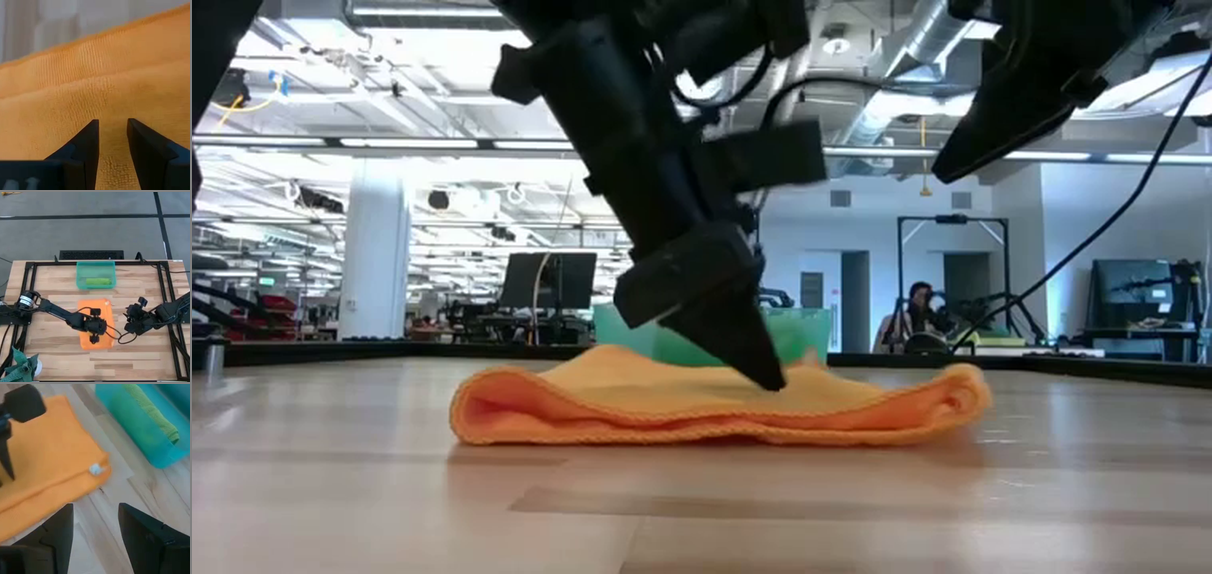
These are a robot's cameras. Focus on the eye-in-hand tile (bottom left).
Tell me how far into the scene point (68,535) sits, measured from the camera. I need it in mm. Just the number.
78
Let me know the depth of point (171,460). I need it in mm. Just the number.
307
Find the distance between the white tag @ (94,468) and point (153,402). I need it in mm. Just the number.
253
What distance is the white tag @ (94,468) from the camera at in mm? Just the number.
294
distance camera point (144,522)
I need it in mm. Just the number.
78
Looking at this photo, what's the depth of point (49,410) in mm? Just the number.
328
